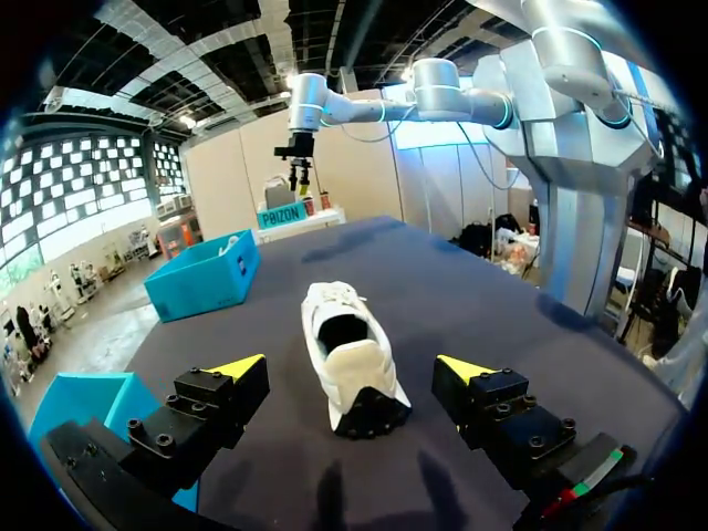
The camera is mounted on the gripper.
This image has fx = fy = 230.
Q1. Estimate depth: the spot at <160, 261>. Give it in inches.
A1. approx. 191.0 inches

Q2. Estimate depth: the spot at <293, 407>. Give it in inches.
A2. approx. 10.4 inches

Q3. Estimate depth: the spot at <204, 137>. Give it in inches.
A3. approx. 197.6 inches

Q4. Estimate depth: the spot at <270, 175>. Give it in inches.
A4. approx. 90.0 inches

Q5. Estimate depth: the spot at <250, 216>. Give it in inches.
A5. approx. 96.3 inches

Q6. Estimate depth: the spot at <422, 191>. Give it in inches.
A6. approx. 91.6 inches

